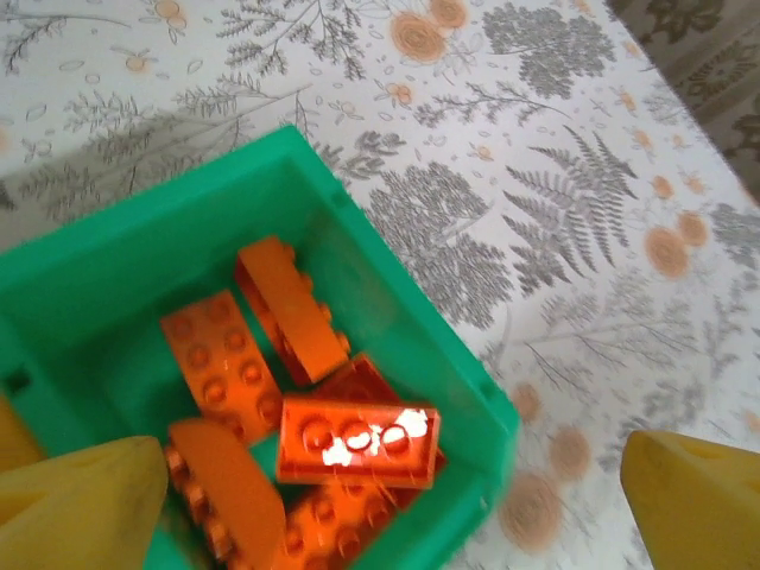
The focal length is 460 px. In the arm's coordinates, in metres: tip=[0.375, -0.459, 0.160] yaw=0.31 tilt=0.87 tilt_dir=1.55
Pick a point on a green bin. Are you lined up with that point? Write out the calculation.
Green bin: pixel (392, 285)
Spot straight below the gripper: (300, 457)
Gap right in the picture ≈ 0.022 m
Gap up in the picture ≈ 0.058 m
Picture right, in the arm's axes = (cos(yaw), sin(yaw)) = (cos(0.31), sin(0.31)) = (0.952, 0.305)
Picture up, in the arm's axes = (-sin(yaw), cos(yaw)) = (-0.305, 0.952)
Move = gap right × picture right + gap up × picture up = 0.022 × (0.952, 0.305) + 0.058 × (-0.305, 0.952) = (0.003, 0.062) m
Target = tip + move = (0.375, -0.459) + (0.003, 0.062) = (0.378, -0.397) m
Length of the move = √(0.003² + 0.062²) = 0.062 m
Lined up (within 0.02 m)? 0.062 ≥ 0.02, so no
